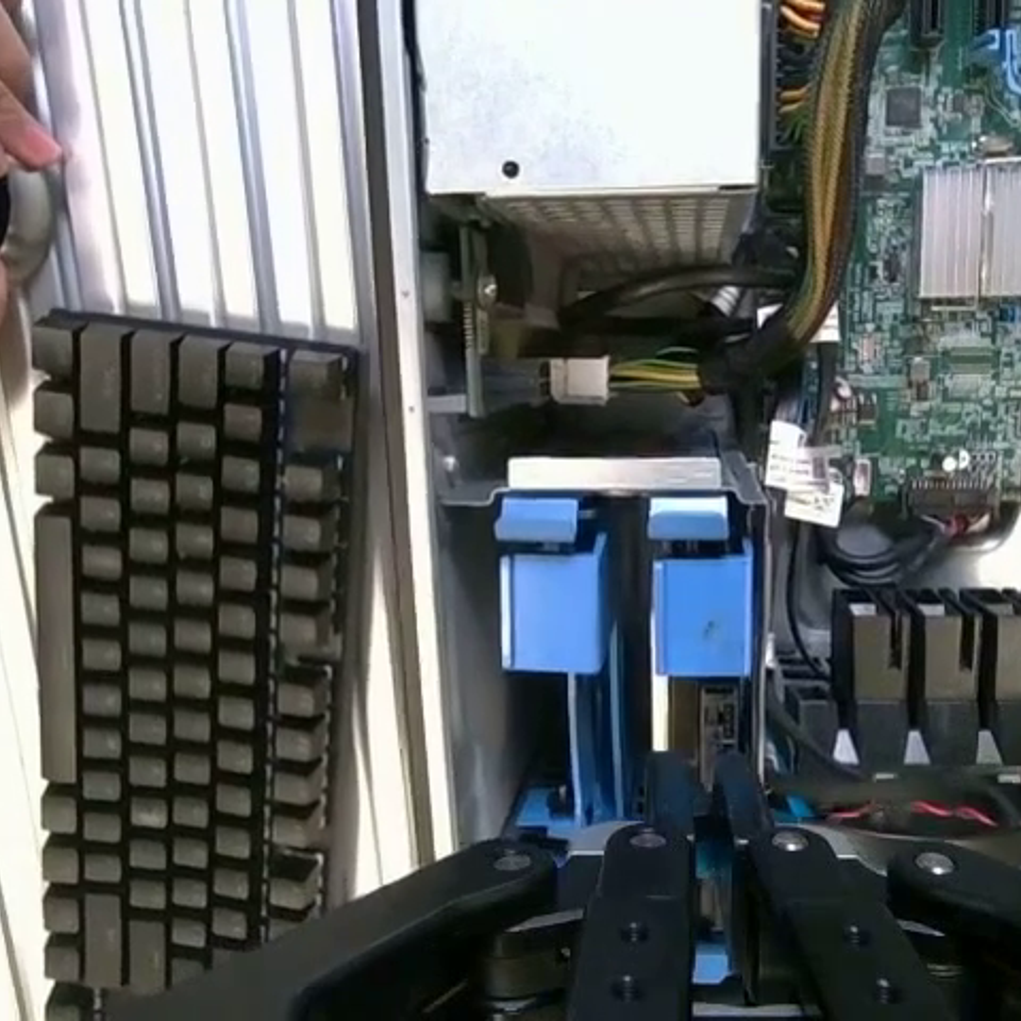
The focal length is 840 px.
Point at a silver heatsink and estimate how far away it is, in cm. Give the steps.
Position in the image: (985, 228)
Endpoints: (986, 164), (986, 296)
Size in pixels = 296 - 164 = 132 px
Physical size ≈ 4.3 cm
Distance = focal length * physical size / size in pixels = 840 * 4.3 / 132 = 27.4 cm
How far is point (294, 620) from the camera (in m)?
0.32
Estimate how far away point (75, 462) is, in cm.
31.9
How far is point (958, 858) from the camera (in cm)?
10.0
